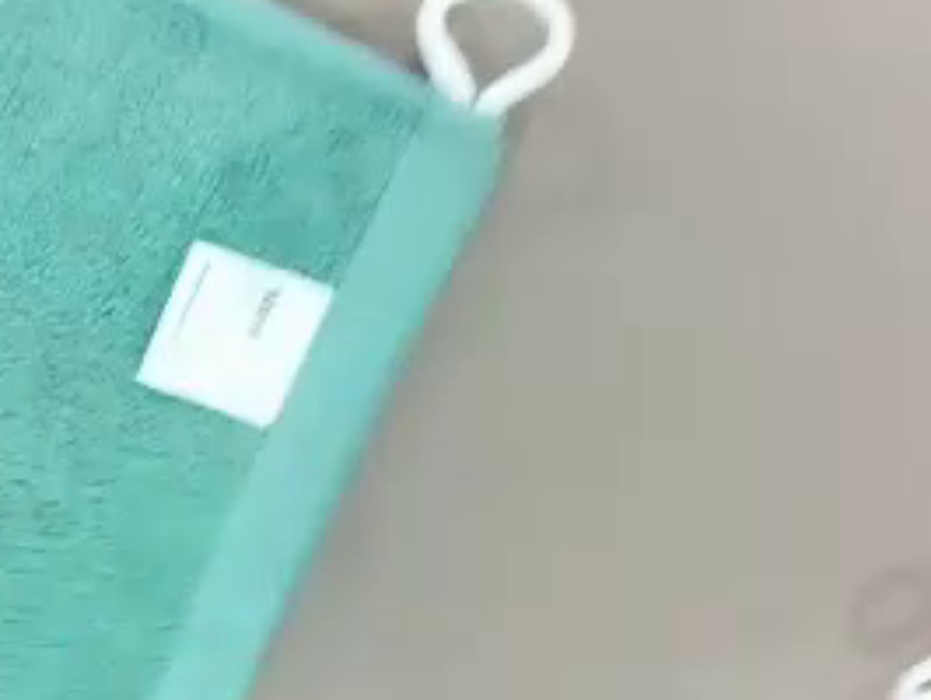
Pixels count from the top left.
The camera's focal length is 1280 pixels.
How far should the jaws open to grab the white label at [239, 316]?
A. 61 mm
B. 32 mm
B
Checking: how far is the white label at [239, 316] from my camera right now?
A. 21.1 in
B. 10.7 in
B
